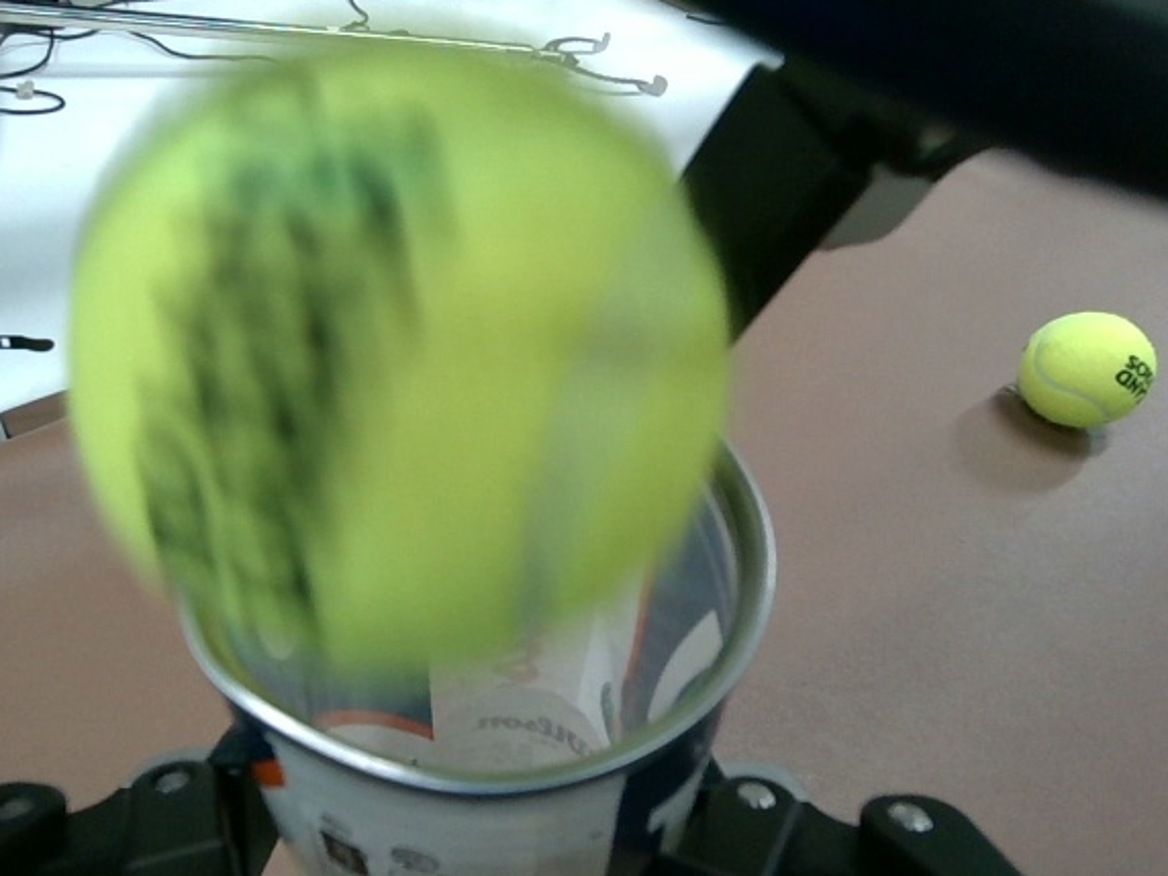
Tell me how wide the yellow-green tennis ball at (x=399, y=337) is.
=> Probably around 0.074 m.
